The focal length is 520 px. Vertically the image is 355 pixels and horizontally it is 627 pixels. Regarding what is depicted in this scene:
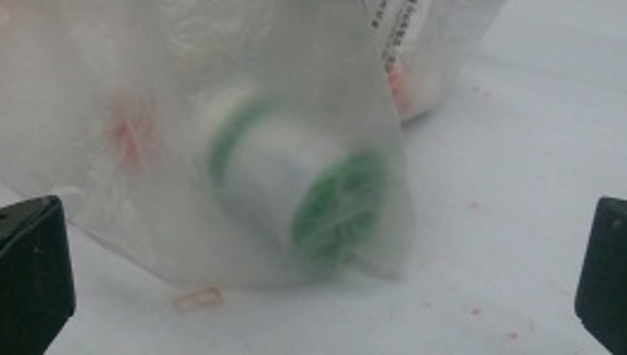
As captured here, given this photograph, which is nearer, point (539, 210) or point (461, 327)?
point (461, 327)

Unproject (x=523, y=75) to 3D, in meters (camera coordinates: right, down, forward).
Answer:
(0.093, -0.045, 0.238)

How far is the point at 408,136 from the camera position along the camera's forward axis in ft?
0.672

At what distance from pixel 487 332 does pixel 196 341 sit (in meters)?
0.078

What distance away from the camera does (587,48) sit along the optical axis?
258mm

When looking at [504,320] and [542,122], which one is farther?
[542,122]

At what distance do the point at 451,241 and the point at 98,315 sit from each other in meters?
0.108

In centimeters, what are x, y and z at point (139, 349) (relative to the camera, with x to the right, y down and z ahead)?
(-4.7, 4.6, 13.5)

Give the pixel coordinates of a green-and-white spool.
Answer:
[301,179]

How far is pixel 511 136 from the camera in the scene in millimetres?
203

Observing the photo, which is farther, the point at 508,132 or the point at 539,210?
the point at 508,132

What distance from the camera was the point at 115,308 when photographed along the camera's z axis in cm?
14.5

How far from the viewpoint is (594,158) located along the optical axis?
0.193 meters

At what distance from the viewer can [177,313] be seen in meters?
0.144

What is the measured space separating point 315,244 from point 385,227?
0.023 m

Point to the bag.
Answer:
(170, 55)

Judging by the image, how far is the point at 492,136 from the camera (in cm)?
20.3

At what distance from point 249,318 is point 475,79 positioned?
153 millimetres

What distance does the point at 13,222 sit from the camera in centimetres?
7.5
